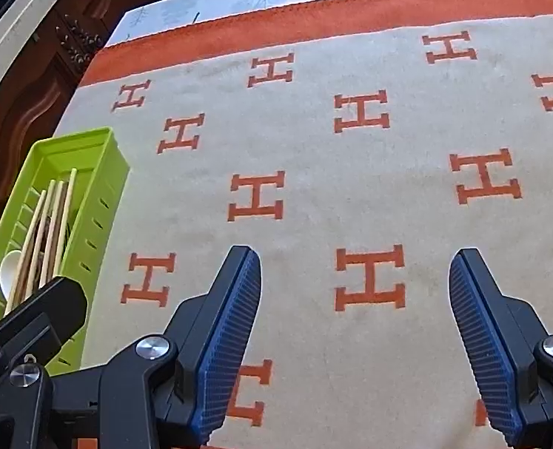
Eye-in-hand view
The range from the camera to the lime green utensil tray near x=105, y=182 is 392 millimeters.
The estimated depth of the spot at pixel x=426, y=444 from the camera is 232 millimeters.
From the viewpoint of this photo, the spot at pixel x=460, y=204 is 300 millimeters away.
The spot at pixel x=57, y=245 lies at roughly 372 millimeters from the camera.
